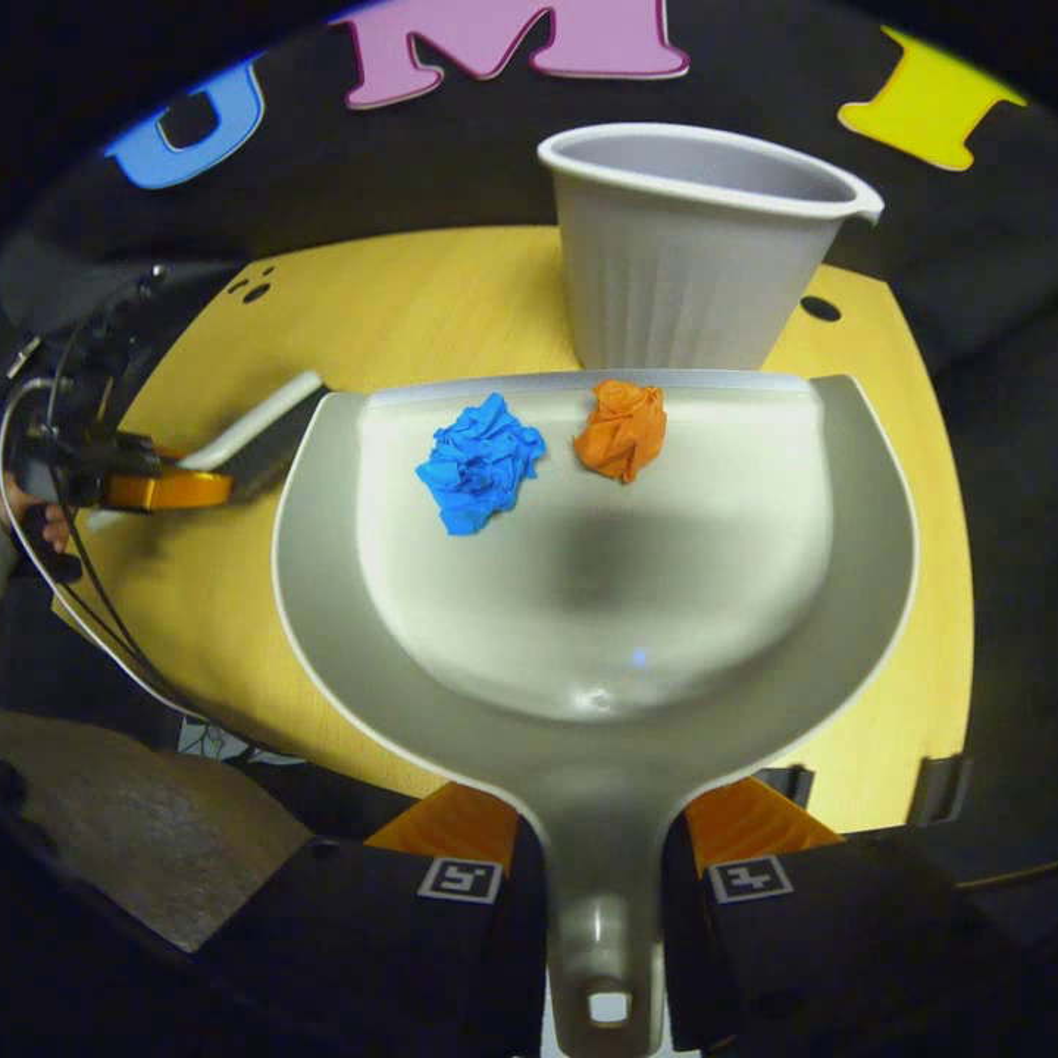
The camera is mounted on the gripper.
**Cropping in from just one edge, from which edge, top or bottom, would the dustpan survive longer than the blue paper wad at (x=478, y=463)?
1: bottom
2: top**
2: top

**Which way should the wrist camera pan, left or right, to push the ribbed white garbage bin at (x=694, y=250) out of the image soonest?
1: left
2: right**
1: left

